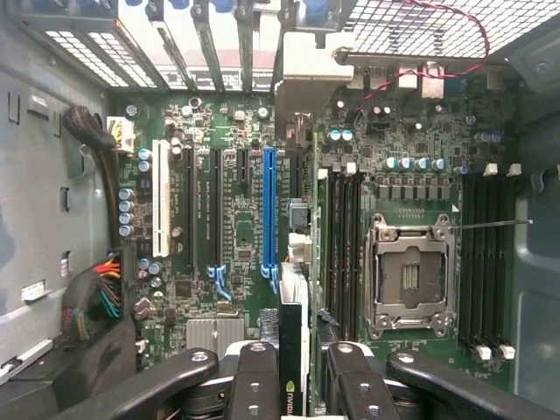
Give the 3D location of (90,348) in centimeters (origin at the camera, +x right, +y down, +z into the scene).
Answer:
(-10.2, 7.3, 18.5)

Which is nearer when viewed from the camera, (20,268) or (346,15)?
(20,268)

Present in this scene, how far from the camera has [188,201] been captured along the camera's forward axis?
10.37 inches

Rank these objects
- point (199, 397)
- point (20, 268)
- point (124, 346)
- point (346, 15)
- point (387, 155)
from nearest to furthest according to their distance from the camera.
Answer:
1. point (199, 397)
2. point (20, 268)
3. point (346, 15)
4. point (124, 346)
5. point (387, 155)

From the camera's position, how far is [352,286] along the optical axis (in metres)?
0.275

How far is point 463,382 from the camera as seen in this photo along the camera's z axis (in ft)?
0.284

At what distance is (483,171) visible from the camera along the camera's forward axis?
272 millimetres

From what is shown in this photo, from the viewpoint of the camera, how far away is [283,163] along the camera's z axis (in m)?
0.271

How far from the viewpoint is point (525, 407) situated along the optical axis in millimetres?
76

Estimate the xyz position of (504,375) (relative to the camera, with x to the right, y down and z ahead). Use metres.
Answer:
(0.193, 0.139, 0.292)

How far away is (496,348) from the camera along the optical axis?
10.88 inches

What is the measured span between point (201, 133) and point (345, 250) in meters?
0.145

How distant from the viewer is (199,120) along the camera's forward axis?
26.4 centimetres

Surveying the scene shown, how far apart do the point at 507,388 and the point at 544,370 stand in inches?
1.76

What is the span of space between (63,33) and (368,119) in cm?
20.7

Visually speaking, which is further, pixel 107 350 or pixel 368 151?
pixel 368 151

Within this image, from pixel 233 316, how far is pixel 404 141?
0.195 meters

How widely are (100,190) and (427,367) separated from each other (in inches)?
9.39

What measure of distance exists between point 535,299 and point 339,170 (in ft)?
0.614

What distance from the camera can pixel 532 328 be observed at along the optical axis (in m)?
0.272

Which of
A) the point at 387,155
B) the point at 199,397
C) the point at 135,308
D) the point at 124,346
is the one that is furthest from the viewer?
the point at 387,155

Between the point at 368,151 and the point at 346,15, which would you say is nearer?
the point at 346,15

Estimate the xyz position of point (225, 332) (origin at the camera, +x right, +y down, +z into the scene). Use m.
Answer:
(-0.042, 0.092, 0.268)
